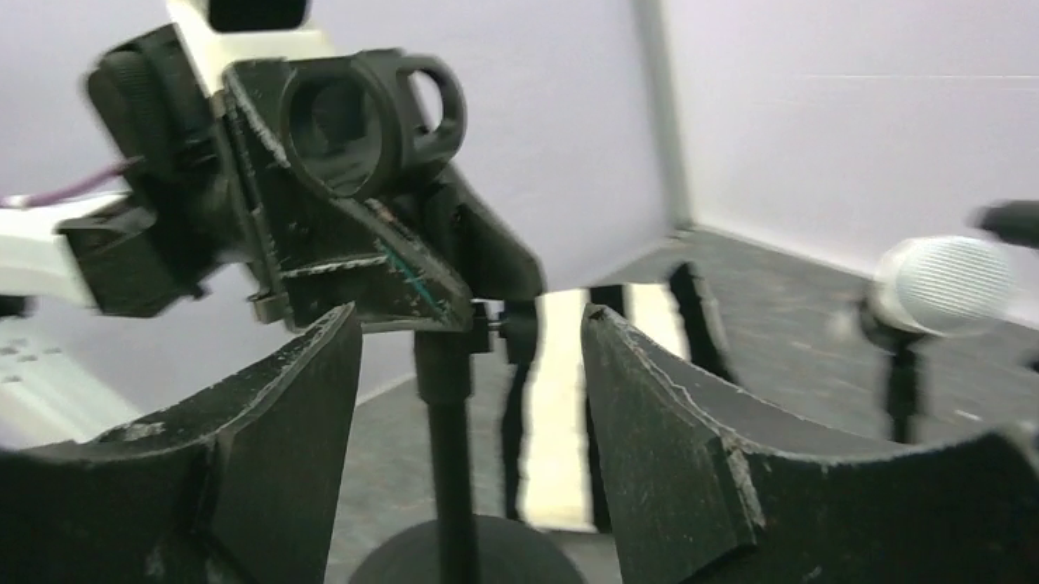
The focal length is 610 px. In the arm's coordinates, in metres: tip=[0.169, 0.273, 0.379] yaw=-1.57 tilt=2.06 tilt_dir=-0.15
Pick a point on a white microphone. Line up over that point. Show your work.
White microphone: at (941, 288)
Spot straight below the gripper: below the picture
Error right in the picture ≈ 0.200 m
Error up in the picture ≈ 0.125 m
Picture right, in the arm's axes = (cos(yaw), sin(yaw)) = (cos(-1.57), sin(-1.57)) = (0.001, -1.000)
Picture up, in the arm's axes = (-sin(yaw), cos(yaw)) = (1.000, 0.001)
Move = error right × picture right + error up × picture up = 0.200 × (0.001, -1.000) + 0.125 × (1.000, 0.001) = (0.125, -0.200) m
New position = tip + move = (0.169, 0.273) + (0.125, -0.200) = (0.294, 0.073) m
Distance to move = √(0.125² + (-0.200)²) = 0.236 m
Lined up to begin with (within 0.02 m)? 0.236 ≥ 0.02, so no
